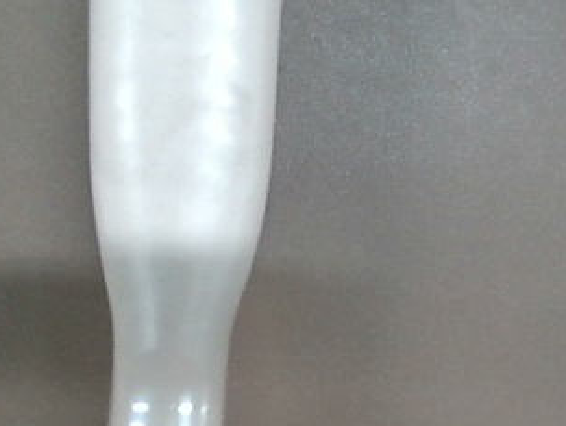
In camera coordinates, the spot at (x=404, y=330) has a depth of 7.8 in.
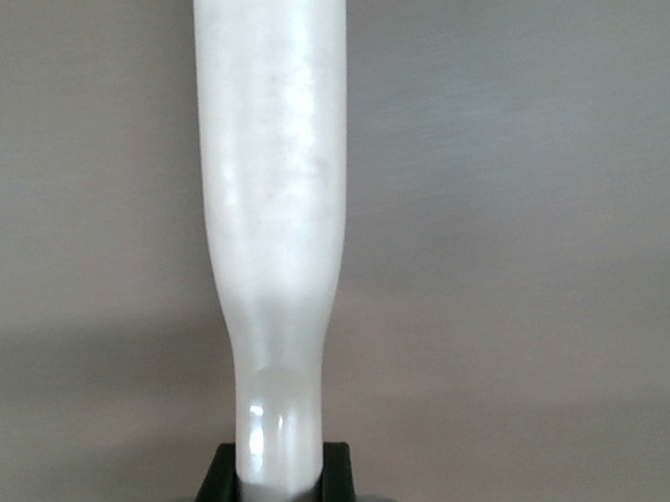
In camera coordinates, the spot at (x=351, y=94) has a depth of 8.3 in.
